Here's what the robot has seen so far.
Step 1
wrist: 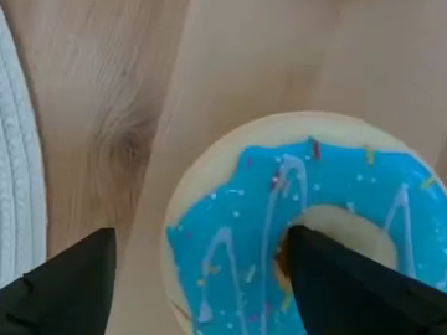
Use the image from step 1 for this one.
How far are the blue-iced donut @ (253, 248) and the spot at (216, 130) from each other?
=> 4.0 centimeters.
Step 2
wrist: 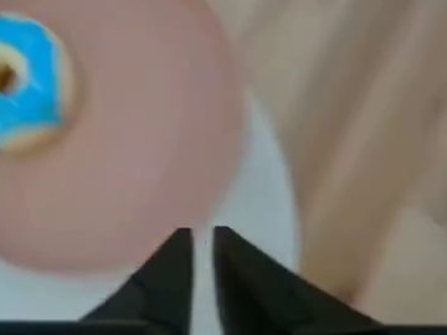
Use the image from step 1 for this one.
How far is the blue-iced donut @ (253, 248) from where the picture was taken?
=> 10.6 centimeters.
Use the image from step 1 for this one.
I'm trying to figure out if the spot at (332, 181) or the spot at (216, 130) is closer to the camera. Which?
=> The spot at (332, 181).
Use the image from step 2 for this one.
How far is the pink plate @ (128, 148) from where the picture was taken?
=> 23.4 centimeters.
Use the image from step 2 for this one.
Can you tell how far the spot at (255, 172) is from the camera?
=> 24.0 centimeters.
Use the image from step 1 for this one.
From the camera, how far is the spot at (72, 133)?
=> 12.5 centimeters.
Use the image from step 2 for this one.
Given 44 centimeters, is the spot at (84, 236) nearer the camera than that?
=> Yes.
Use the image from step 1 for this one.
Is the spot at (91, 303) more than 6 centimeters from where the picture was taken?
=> Yes.
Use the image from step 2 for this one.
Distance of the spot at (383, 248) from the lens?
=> 24.0 centimeters.
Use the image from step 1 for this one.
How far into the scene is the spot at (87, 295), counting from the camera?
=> 7.7 centimeters.
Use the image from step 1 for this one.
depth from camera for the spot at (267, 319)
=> 10.9 centimeters.
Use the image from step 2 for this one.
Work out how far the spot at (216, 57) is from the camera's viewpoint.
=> 23.4 centimeters.
